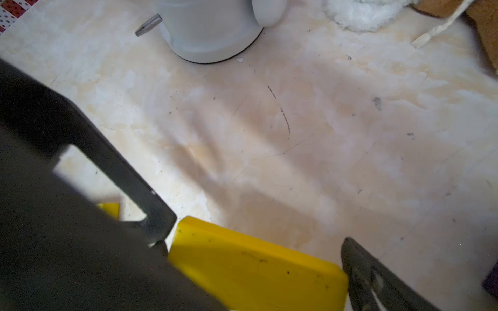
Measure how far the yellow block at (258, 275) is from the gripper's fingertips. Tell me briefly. Roughly 0.4 inches.
